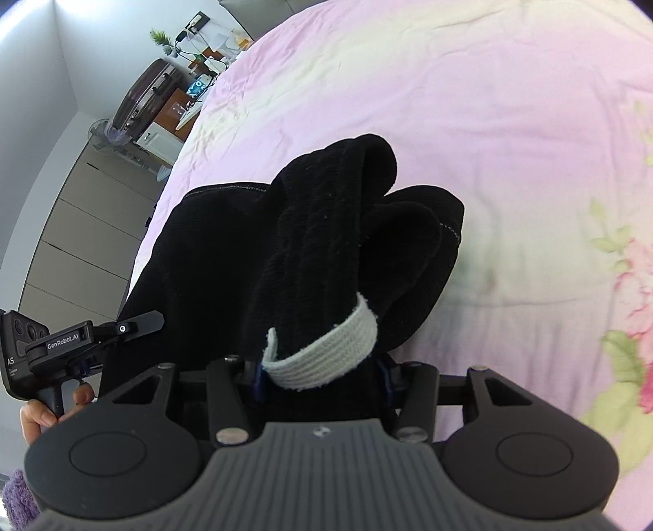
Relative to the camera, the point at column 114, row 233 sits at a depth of 2.46 meters.
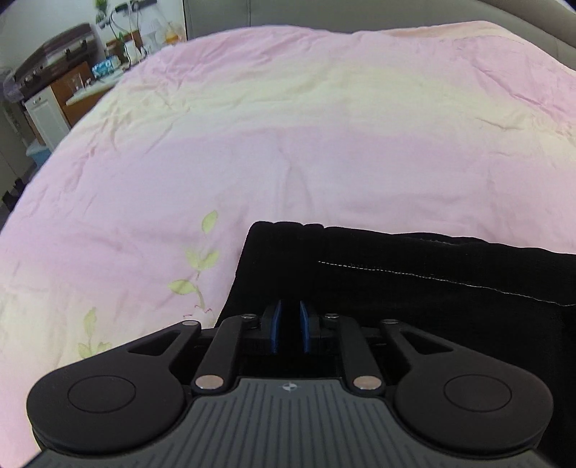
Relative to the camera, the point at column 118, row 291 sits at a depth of 0.21 meters.
